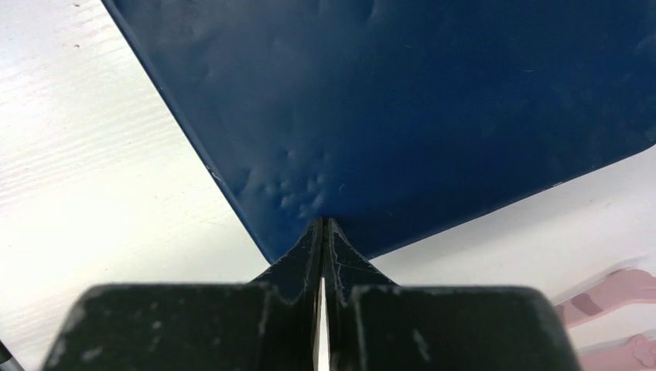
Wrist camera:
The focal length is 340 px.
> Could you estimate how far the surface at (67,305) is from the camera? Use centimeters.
23.3 cm from the camera.
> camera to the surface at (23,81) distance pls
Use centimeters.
It's about 18.9 cm away.
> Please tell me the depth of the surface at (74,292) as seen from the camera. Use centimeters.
23.0 cm.
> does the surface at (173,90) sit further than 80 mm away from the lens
Yep.
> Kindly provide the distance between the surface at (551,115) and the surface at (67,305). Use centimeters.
31.1 cm or so.
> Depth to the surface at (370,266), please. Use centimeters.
That's 9.1 cm.
